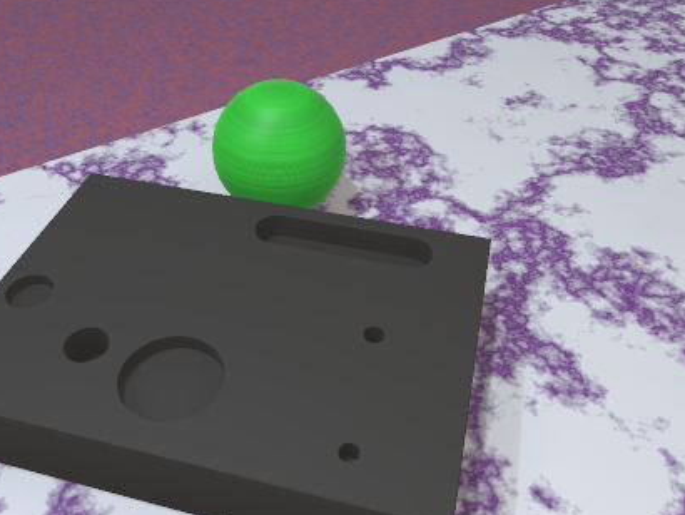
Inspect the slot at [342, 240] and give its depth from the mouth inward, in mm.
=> 12 millimetres
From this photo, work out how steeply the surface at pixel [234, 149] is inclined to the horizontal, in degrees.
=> 64 deg
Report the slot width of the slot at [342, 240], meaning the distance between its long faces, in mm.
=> 19 millimetres
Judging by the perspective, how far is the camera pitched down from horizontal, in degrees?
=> 42 deg
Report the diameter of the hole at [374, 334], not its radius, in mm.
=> 8 millimetres
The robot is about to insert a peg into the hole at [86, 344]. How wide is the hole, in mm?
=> 17 millimetres
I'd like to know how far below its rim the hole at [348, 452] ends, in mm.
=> 8 millimetres
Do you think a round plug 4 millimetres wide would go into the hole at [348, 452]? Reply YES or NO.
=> YES
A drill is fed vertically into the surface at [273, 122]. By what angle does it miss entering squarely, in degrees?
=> 36 deg
